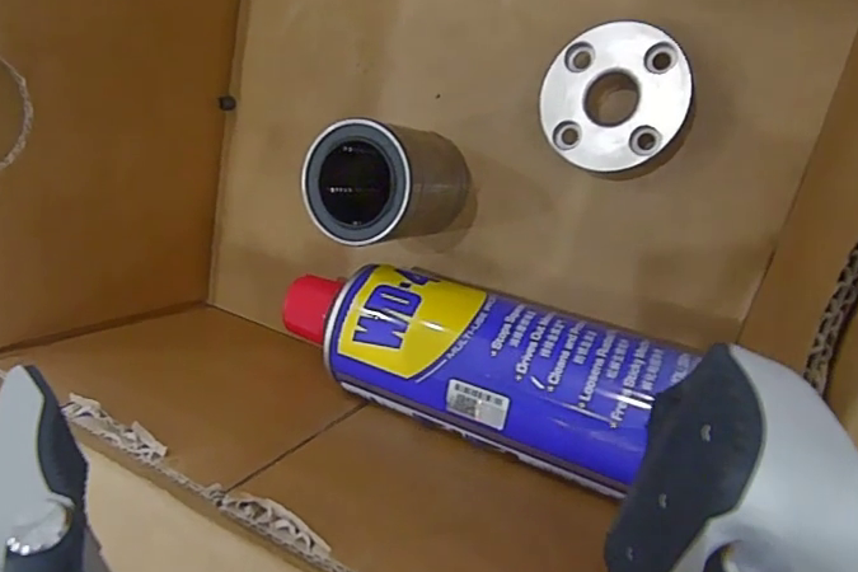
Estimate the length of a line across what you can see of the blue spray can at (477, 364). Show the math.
True span ≈ 6.2 cm
Opposite edges: (452, 431), (504, 297)
Span in the image = √((504 − 452)² + (431 − 297)²) = 144 px
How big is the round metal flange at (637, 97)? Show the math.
True span ≈ 5.8 cm
Opposite edges: (540, 97), (692, 97)
Span in the image = 692 − 540 = 152 px
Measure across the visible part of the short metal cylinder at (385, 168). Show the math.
True span ≈ 4.6 cm
Opposite edges: (385, 123), (385, 239)
Span in the image = 239 − 123 = 116 px
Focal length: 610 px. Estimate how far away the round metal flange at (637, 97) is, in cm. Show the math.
Depth = focal length × true span ÷ span in the image = 610 × 5.8 ÷ 152 = 23.3 cm
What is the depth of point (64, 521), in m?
0.085
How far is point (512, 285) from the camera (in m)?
0.299
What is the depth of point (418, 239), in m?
0.319
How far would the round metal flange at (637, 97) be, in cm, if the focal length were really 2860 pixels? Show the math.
Depth = focal length × true span ÷ span in the image = 2860 × 5.8 ÷ 152 = 109.1 cm
